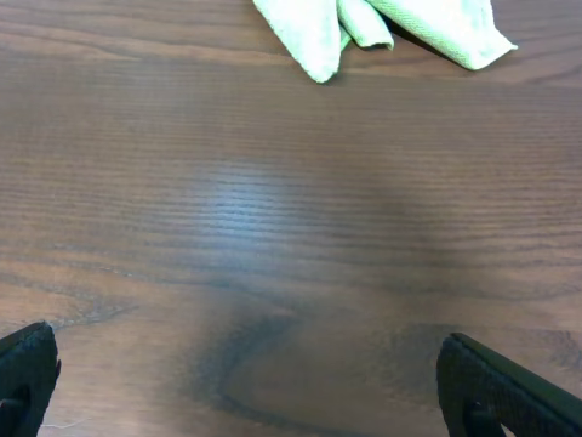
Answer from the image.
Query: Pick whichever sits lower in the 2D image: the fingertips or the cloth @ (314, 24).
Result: In the 2D image, the fingertips appear lower than the cloth @ (314, 24).
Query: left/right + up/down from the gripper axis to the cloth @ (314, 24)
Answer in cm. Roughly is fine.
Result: Move the gripper 5 centimetres right and 8 centimetres up.
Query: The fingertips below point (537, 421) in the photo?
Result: No.
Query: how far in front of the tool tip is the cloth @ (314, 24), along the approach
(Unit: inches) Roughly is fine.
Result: That'd be 10 inches.
